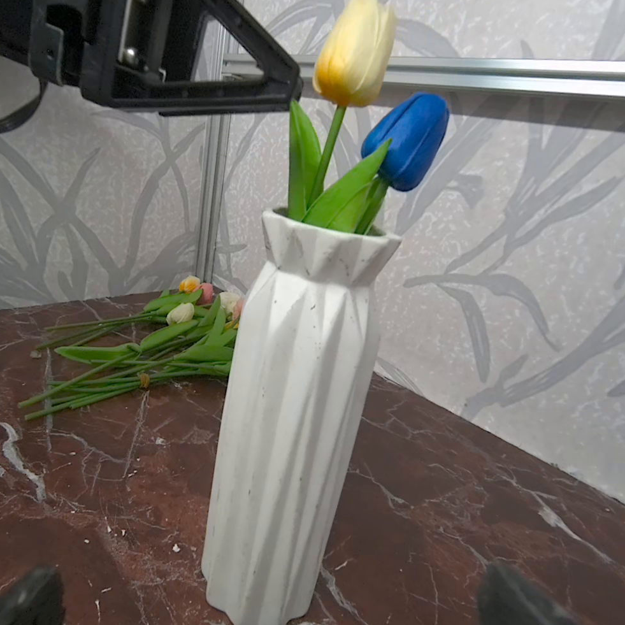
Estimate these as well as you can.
Q: Pretend the robot grabs the blue tulip at (415, 124) and brings it to the green stem at (317, 190). Does the gripper carry it left or right in the frame?
A) left
B) right
A: A
Q: Which direction in the image, down or up, should the blue tulip at (415, 124) be moved toward the white vase at (309, 329)?
A) up
B) down
A: B
Q: In the frame, is the white vase at (309, 329) right or left of the jaws?
A) right
B) left
A: A
Q: Tell me if the green stem at (317, 190) is up or down from the white vase at (309, 329) in this photo.
A) up
B) down
A: A
